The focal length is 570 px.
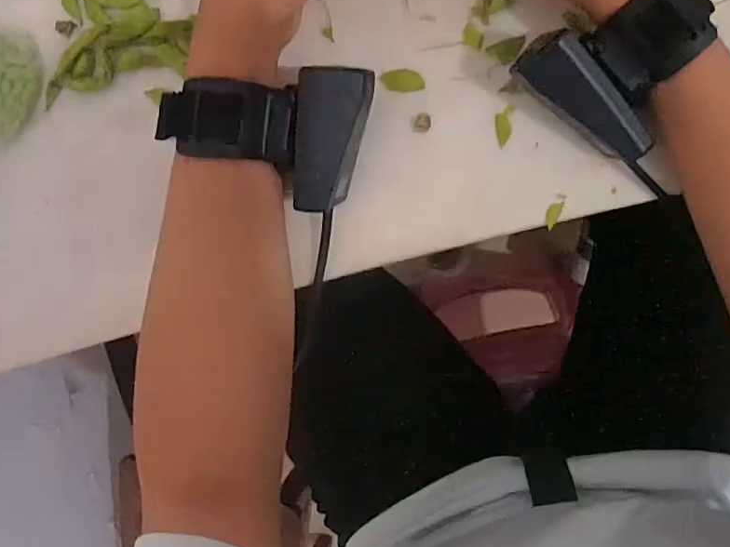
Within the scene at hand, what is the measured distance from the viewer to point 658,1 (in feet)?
0.647

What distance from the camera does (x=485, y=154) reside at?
0.931ft

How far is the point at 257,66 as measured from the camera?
0.801 ft

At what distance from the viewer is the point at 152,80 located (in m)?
0.309

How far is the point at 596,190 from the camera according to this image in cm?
27.8

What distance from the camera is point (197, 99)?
243 mm

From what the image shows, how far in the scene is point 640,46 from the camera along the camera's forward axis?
0.213 m

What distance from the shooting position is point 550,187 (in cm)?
28.1
